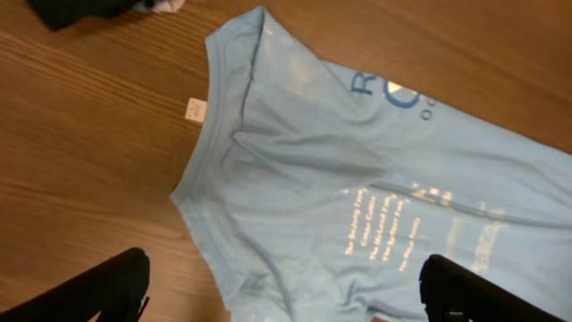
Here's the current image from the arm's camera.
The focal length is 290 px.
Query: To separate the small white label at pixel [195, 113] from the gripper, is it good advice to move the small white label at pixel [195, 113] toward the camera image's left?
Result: yes
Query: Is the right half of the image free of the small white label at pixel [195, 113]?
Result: yes
